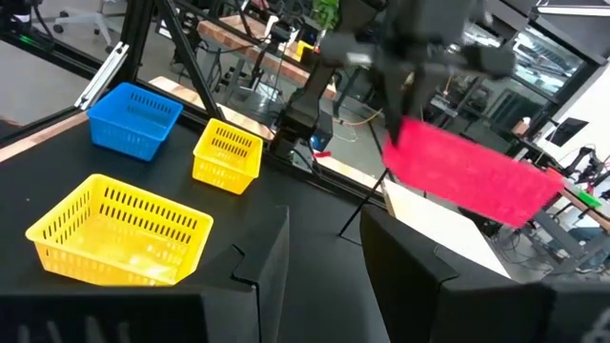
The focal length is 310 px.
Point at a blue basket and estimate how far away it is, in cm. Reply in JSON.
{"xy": [134, 114], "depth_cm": 59.8}
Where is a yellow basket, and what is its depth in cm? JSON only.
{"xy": [227, 151], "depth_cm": 65.1}
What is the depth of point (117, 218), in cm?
39.3
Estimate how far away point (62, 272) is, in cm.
31.1
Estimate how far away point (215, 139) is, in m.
0.640
